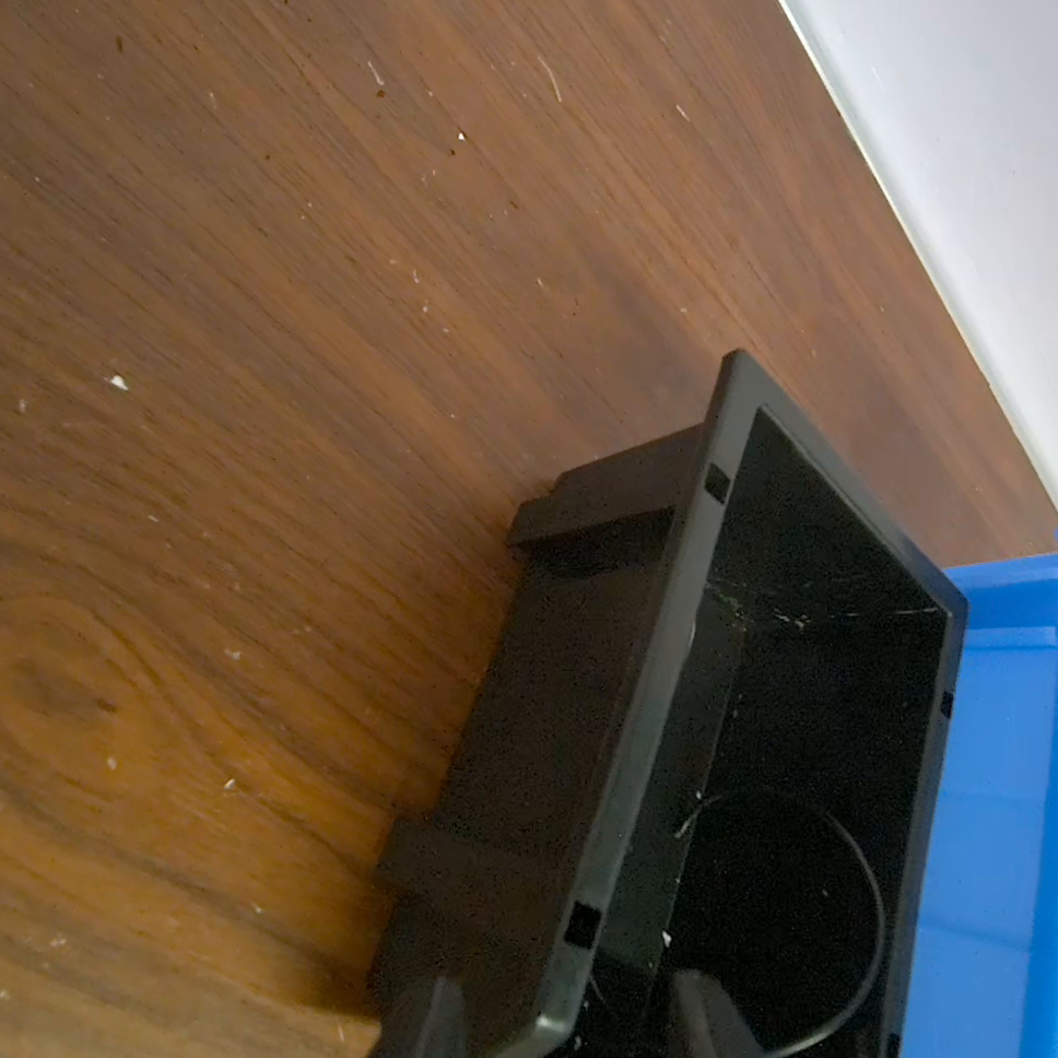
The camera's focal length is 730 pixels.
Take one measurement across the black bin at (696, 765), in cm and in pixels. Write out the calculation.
Physical size: about 13.2 cm
Opposite edges: (465, 729), (934, 800)
Size in the image = sqrt((934 - 465)^2 + (800 - 729)^2) = 474 px
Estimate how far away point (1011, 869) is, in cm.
19.6
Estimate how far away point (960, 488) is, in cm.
42.9
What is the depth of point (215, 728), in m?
0.171
